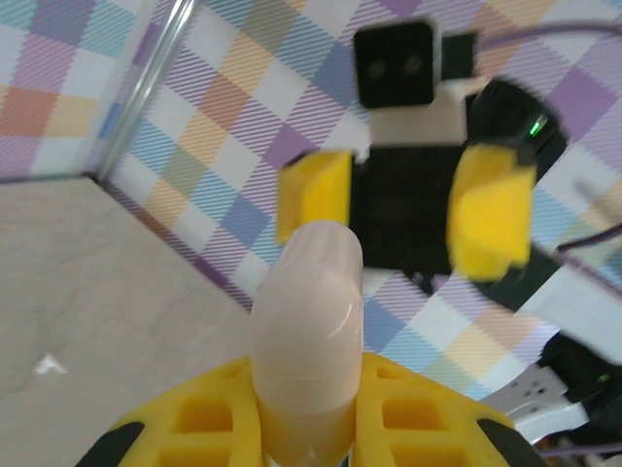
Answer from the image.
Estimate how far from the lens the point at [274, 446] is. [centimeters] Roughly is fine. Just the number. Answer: 7
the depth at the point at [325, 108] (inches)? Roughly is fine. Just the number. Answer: 29
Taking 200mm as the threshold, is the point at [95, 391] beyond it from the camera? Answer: Yes
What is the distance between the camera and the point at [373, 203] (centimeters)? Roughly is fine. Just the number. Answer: 21
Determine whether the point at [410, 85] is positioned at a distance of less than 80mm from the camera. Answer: No
